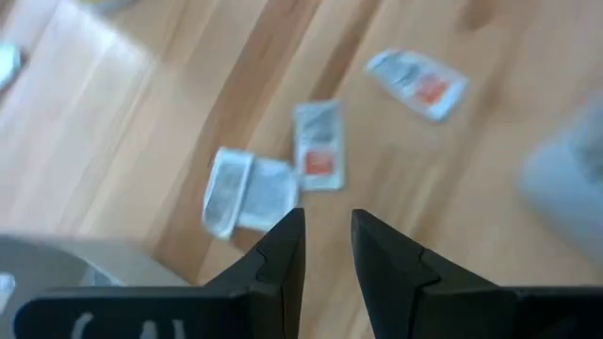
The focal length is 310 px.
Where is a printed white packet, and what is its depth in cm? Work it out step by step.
Position in the image: (231, 169)
Endpoints: (213, 235), (236, 149)
Size in the image = √((236 - 213)² + (235 - 149)²) = 89 px
Physical size ≈ 6.6 cm
Depth = focal length × physical size / size in the image = 310 × 6.6 / 89 = 23.0 cm
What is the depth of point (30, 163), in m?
0.286
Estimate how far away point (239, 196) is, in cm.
22.6
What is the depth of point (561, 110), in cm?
18.4
